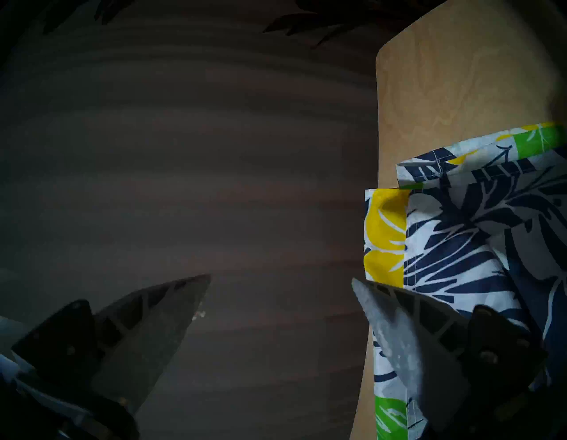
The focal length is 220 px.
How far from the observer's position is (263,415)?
2.501 feet

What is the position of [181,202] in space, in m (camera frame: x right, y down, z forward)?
(-0.301, -0.048, 0.641)

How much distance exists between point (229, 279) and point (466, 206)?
2.170ft

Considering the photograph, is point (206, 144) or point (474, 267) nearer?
point (474, 267)

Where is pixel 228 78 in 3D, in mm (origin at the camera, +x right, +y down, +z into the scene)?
(-169, -457, 663)

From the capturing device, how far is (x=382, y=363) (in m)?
0.170

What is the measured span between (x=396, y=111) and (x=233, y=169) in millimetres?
533

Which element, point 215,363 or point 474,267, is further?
point 215,363

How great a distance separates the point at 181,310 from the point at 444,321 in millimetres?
97

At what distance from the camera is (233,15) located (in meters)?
0.653

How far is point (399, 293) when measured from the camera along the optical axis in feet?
0.277

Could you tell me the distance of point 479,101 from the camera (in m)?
0.138

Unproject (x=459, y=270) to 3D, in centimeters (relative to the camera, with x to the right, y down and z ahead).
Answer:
(13.7, 4.0, 14.7)

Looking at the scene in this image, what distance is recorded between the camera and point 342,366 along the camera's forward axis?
83.8cm

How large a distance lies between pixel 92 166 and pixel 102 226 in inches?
7.25

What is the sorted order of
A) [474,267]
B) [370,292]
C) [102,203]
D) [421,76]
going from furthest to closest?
[102,203] > [421,76] > [474,267] > [370,292]

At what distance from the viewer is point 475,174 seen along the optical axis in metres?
0.143

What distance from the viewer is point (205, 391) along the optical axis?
27.56 inches

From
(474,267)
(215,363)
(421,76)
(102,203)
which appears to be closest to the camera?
(474,267)

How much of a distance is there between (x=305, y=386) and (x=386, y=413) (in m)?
0.821

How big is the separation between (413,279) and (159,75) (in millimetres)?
827

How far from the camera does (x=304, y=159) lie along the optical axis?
2.444ft
